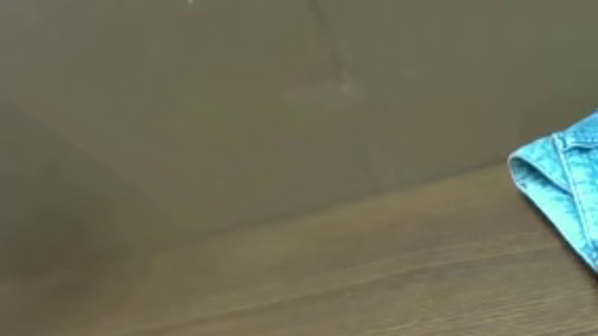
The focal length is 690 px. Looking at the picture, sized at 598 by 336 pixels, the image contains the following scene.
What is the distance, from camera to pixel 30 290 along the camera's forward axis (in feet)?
2.442

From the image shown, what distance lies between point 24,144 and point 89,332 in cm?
20.8

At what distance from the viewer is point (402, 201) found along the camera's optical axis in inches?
24.26

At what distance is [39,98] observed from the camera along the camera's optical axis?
678 mm

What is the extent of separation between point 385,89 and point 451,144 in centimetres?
7.9

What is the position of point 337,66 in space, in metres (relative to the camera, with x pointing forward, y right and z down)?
(0.603, 0.035, -0.088)

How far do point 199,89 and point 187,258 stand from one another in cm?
16.1

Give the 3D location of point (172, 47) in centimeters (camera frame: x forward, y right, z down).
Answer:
(62.6, -10.6, -10.4)

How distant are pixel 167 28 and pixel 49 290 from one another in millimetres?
297

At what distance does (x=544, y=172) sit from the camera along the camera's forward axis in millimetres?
490

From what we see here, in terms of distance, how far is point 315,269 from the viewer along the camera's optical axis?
56.0 centimetres

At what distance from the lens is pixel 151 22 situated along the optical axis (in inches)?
24.40

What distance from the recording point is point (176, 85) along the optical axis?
0.643 meters

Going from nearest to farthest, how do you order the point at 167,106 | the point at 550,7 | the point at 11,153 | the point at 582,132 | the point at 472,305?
the point at 472,305 → the point at 582,132 → the point at 550,7 → the point at 167,106 → the point at 11,153

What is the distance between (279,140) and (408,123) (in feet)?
0.397

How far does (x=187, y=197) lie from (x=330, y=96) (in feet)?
0.604

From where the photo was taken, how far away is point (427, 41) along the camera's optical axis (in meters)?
0.577

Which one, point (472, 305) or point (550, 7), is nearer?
point (472, 305)

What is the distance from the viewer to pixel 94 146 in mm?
691

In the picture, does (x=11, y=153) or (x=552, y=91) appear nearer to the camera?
(x=552, y=91)

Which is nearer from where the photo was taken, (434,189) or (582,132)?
(582,132)

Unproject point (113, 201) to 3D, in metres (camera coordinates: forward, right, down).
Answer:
(0.716, -0.180, 0.035)

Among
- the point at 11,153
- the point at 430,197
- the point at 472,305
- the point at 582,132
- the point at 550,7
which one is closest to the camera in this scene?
the point at 472,305
